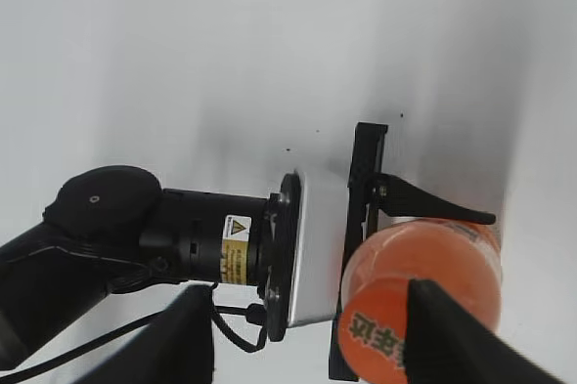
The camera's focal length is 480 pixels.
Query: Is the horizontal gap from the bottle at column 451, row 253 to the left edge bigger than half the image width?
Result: Yes
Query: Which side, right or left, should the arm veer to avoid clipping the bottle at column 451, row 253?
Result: Left
